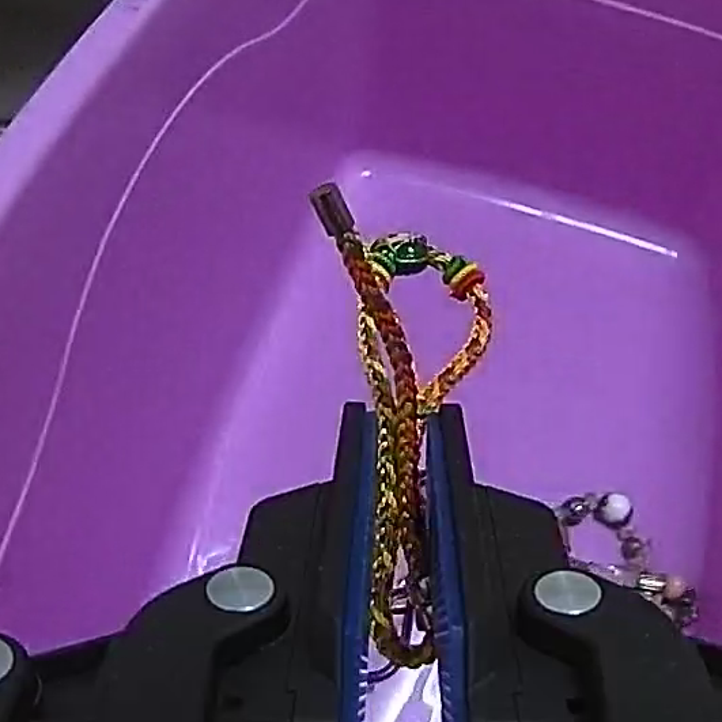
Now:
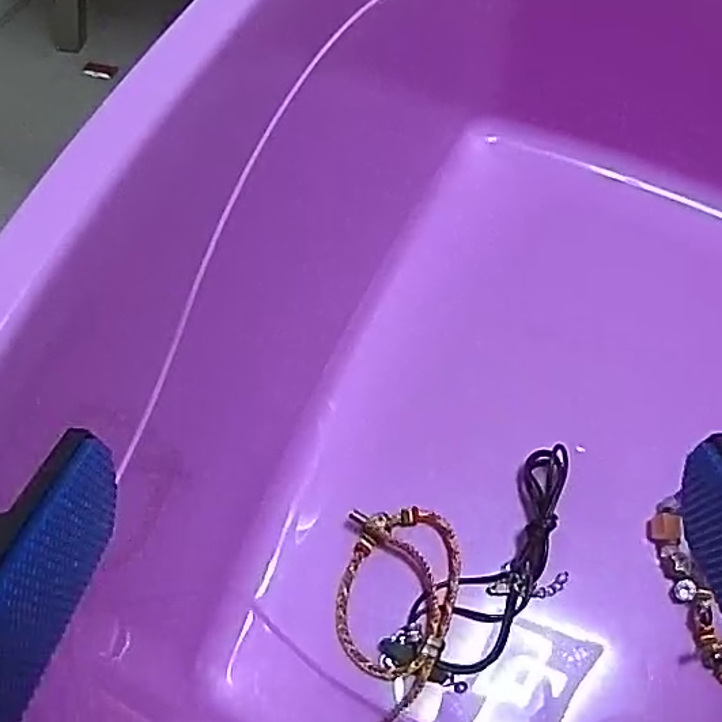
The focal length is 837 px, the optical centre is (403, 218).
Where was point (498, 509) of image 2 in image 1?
hidden
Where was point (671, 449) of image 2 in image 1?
[563, 458]
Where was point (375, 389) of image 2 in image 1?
[269, 422]
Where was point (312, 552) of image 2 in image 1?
hidden
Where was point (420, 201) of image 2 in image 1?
[301, 239]
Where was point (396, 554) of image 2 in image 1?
hidden
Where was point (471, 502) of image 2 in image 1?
hidden
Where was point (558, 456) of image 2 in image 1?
hidden
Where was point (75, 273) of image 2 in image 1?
out of view
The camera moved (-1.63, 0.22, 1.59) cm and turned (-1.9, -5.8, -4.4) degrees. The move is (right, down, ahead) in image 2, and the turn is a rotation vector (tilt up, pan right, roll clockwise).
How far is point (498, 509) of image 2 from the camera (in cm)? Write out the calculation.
Match in image 1: hidden, so can't triangulate
Depth ≈ 29.6 cm
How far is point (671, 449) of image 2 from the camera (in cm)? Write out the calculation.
Match in image 1: (563, 458)
Lens distortion: too large to triangulate
Depth ≈ 31.3 cm
